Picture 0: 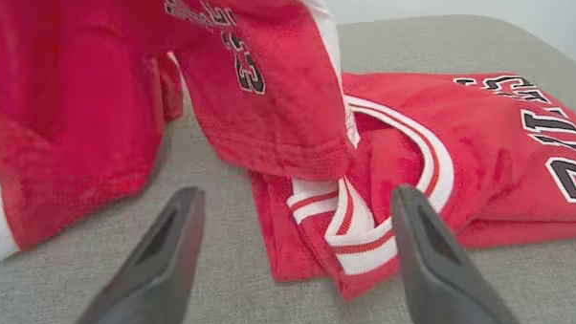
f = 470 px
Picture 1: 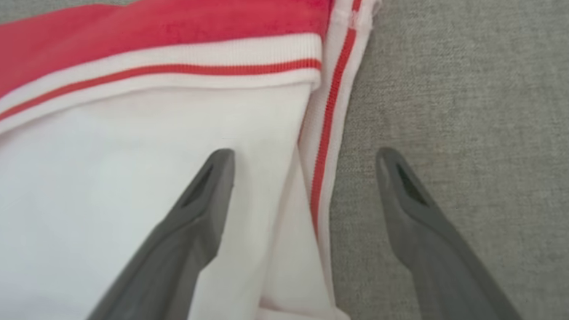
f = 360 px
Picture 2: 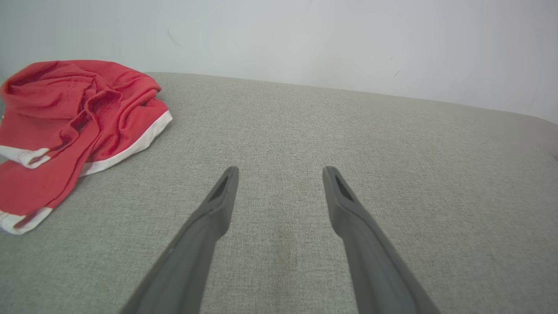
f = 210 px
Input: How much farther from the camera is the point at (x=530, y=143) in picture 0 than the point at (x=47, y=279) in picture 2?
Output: 101mm.
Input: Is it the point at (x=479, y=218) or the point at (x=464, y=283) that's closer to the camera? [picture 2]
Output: The point at (x=464, y=283).
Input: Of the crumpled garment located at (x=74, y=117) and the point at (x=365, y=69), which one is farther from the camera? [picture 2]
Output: The point at (x=365, y=69).
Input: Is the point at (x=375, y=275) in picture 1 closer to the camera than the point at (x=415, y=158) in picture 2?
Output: Yes.
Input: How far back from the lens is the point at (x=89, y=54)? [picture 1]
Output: 117mm.
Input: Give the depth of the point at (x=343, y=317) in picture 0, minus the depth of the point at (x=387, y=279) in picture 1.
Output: 94mm.
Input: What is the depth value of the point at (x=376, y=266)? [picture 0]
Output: 184mm.
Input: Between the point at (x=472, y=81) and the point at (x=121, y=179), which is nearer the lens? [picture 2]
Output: The point at (x=121, y=179).
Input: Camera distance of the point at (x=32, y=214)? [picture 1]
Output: 122mm.
